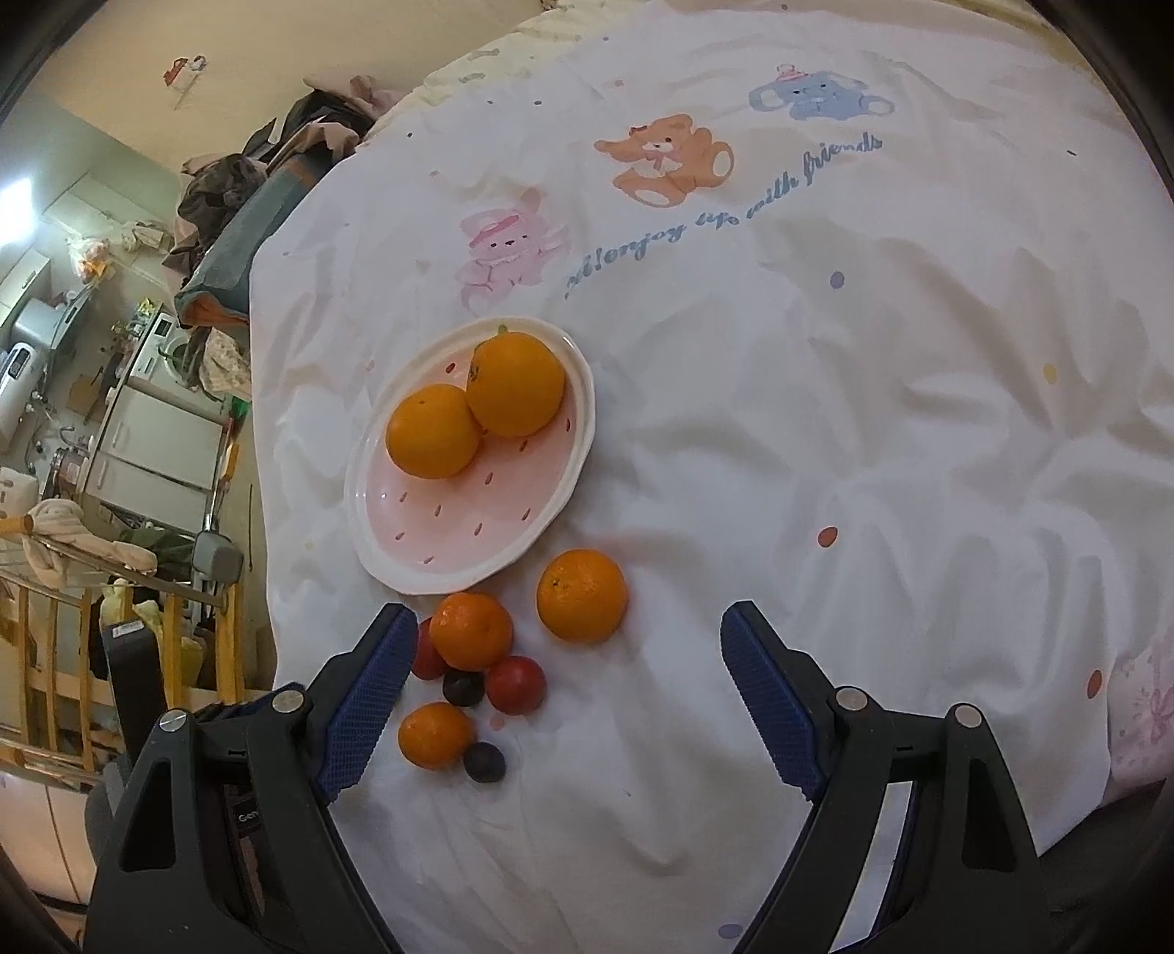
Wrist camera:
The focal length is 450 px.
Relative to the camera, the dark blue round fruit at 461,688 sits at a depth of 22.8 cm.
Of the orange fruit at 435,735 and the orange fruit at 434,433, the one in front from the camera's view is the orange fruit at 435,735.
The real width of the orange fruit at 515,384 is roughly 5.5 cm.
